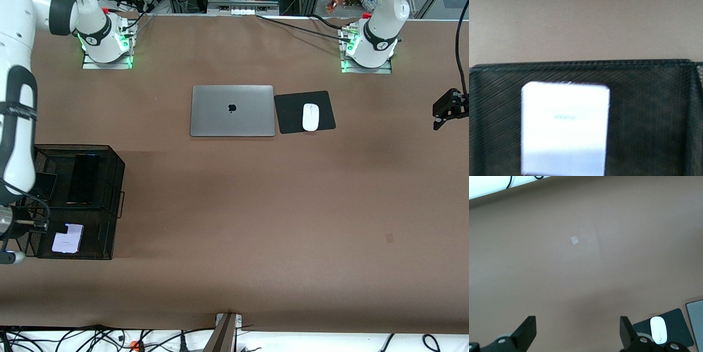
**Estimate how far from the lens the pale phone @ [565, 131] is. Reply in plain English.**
Roughly 24.8 cm.

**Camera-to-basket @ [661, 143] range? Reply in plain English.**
Maybe 33.4 cm.

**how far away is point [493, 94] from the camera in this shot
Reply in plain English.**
I'd say 32.7 cm.

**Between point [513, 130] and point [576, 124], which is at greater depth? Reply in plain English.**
That would be point [513, 130].

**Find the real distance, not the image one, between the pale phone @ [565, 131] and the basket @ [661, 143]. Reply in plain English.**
Roughly 13.5 cm in a straight line.

